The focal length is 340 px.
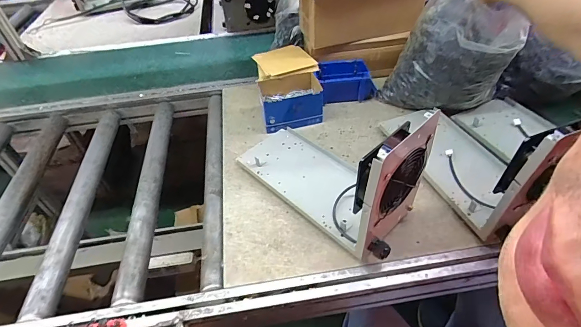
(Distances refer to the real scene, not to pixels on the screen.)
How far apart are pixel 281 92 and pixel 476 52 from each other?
441mm

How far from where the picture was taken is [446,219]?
0.623m

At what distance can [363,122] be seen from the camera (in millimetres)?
837

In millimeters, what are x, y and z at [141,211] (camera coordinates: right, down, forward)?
(-302, 99, 686)

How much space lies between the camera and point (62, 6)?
1.583 m

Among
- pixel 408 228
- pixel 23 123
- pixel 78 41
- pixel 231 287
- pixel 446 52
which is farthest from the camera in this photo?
pixel 78 41

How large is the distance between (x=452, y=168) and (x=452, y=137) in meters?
0.098

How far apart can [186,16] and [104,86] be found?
49.4 cm

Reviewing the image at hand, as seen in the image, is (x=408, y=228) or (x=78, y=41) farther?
(x=78, y=41)

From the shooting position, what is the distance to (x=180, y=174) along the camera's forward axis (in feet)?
4.804

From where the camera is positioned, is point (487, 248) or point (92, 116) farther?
point (92, 116)

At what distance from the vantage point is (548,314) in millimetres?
89

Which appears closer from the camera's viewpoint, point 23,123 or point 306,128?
point 306,128

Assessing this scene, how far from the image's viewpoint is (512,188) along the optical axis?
486 millimetres

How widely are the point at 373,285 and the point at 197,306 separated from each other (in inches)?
11.12

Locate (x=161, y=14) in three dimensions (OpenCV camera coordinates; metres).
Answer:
(-0.528, -0.609, 1.384)

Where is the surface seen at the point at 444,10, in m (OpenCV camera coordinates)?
(0.329, -0.327, 0.721)

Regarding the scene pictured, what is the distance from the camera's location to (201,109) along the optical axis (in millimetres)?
1011

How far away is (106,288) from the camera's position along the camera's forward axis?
122.9 centimetres

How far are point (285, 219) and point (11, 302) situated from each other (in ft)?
3.236

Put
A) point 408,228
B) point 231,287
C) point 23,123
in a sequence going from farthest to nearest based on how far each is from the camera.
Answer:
1. point 23,123
2. point 408,228
3. point 231,287

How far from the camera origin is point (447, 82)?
75.2 cm

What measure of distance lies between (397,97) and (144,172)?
63.3cm
